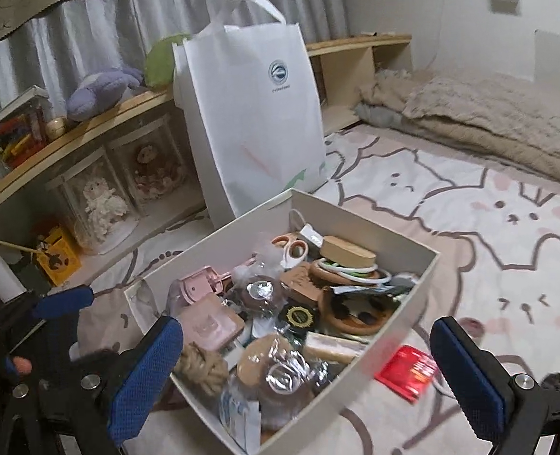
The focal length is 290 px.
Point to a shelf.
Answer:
(82, 131)

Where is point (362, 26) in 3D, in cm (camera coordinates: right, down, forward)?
(37.7, -99.1, 115.5)

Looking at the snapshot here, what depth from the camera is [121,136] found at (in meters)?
0.583

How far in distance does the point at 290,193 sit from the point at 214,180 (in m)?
0.135

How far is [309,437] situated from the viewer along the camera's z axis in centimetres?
24.2

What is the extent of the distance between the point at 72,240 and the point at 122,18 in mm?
647

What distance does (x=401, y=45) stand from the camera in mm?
1059

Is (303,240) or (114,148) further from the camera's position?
(114,148)

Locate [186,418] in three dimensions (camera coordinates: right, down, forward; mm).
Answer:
(-123, 237, 299)

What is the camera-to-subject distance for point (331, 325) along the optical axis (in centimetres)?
31.7

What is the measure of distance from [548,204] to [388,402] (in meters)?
0.563

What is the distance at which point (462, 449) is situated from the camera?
202 mm

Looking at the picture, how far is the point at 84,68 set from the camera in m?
0.595

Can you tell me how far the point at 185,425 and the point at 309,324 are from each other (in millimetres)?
208

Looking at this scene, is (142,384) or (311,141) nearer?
(142,384)

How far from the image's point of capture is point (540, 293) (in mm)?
317

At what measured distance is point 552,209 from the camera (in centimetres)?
43.6

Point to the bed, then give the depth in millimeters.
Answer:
[543, 269], 347 millimeters

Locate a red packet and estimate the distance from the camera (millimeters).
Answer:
[408,371], 302 millimeters

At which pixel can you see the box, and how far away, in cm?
(422, 289), 30.1 cm

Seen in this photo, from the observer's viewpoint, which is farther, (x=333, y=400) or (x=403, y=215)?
(x=403, y=215)
